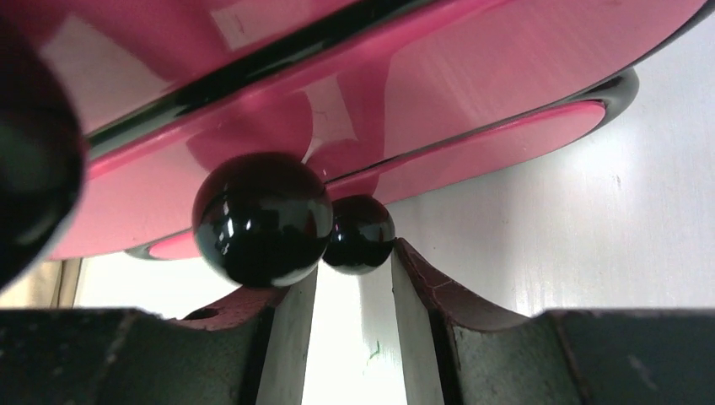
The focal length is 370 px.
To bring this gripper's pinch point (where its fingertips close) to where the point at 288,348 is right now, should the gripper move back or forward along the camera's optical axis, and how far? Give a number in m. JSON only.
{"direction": "back", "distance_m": 0.063}

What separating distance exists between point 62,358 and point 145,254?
0.432 ft

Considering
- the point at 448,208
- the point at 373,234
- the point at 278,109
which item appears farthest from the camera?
the point at 448,208

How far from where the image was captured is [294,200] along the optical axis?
0.074 metres

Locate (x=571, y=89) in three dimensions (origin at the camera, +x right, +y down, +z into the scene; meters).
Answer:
(0.048, -0.025, 0.080)

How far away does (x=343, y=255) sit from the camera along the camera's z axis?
0.127 metres

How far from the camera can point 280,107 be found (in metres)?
0.064

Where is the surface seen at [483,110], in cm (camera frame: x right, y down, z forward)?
(2.9, -2.1, 8.2)

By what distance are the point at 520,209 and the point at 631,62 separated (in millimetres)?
83

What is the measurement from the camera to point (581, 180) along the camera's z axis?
5.66 inches

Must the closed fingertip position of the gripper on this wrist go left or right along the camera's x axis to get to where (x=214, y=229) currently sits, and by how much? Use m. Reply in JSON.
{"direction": "left", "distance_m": 0.026}

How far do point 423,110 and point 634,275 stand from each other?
116 millimetres

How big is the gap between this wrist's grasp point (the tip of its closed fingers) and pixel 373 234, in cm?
2.4

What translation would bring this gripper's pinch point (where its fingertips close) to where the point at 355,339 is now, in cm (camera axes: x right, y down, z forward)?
(0.1, 4.5, 1.7)

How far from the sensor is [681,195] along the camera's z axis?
0.132 metres

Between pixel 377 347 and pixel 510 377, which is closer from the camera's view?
pixel 510 377

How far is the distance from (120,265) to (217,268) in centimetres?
18.8

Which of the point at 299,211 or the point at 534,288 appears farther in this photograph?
the point at 534,288

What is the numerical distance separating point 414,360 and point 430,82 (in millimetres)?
66

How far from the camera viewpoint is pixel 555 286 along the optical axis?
0.142 m

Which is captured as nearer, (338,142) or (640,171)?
(338,142)

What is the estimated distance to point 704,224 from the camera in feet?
0.422

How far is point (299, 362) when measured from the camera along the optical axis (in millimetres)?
102

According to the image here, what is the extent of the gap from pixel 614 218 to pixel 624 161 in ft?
0.074

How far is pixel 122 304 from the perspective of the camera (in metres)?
0.218

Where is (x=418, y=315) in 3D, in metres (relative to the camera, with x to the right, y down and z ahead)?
(0.015, 0.026, 0.084)

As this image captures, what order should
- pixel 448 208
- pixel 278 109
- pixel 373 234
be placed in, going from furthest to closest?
pixel 448 208 → pixel 373 234 → pixel 278 109
